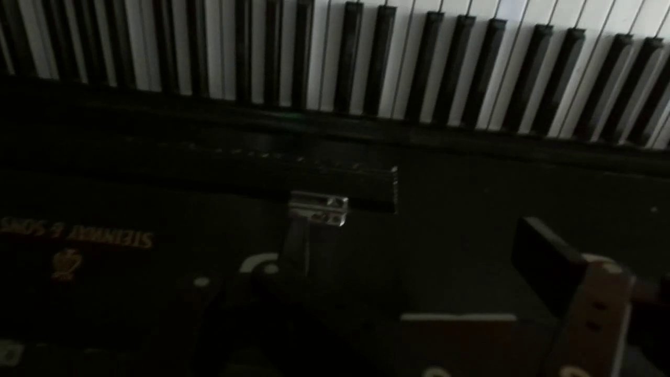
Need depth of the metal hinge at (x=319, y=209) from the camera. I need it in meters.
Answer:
Its depth is about 0.29m.
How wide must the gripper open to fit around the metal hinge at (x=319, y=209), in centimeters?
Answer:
It's about 2cm across.
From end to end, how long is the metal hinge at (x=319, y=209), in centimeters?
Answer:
5cm or so.
